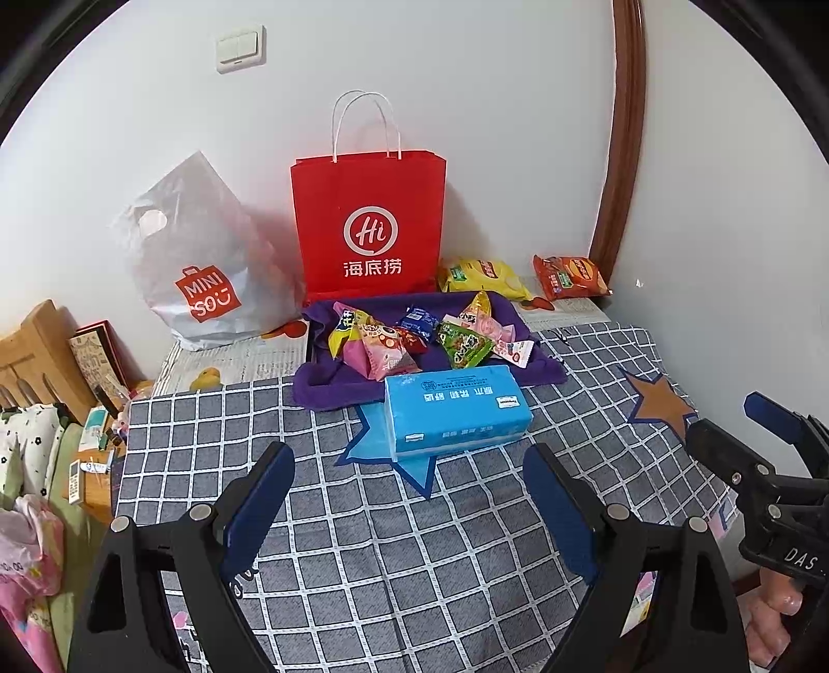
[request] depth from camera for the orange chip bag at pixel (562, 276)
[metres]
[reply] It's about 0.629 metres away.
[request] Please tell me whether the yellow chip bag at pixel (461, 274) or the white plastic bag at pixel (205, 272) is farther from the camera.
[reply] The yellow chip bag is deeper.
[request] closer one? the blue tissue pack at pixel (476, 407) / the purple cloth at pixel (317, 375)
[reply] The blue tissue pack is closer to the camera.
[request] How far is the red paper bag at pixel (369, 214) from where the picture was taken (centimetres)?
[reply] Roughly 44.4 centimetres.
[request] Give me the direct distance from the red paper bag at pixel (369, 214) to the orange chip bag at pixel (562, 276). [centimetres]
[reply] 44.3 centimetres or so.
